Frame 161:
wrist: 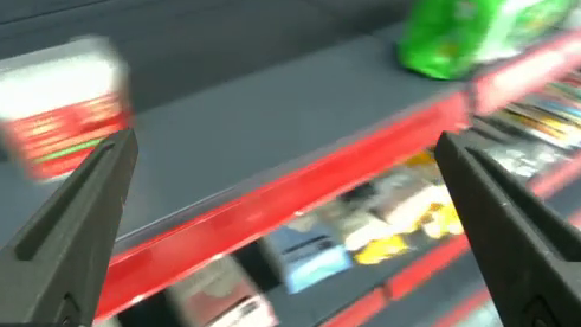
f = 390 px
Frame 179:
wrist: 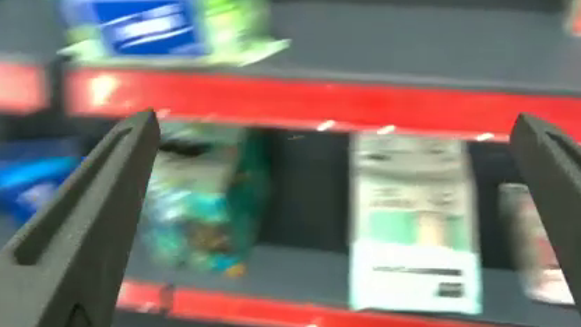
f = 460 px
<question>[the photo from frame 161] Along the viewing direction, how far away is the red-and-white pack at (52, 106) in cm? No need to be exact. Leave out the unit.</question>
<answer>27</answer>
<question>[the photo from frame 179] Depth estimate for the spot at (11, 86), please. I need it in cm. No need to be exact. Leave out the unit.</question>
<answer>45</answer>
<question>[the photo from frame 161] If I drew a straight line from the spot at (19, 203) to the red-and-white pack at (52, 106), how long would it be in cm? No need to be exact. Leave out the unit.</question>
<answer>9</answer>
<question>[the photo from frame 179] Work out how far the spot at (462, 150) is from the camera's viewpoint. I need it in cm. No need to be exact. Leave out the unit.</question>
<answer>74</answer>
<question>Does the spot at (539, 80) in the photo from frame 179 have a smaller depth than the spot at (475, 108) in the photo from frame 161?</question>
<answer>yes</answer>
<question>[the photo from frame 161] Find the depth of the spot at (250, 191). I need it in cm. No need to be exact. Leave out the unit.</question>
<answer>31</answer>
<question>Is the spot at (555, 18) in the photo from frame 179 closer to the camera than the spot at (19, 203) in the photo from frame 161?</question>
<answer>no</answer>
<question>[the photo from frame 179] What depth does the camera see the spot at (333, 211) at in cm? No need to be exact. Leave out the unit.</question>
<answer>79</answer>
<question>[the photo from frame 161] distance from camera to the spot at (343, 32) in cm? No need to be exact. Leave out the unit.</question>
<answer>52</answer>
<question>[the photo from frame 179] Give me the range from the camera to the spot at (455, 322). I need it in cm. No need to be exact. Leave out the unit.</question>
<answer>65</answer>
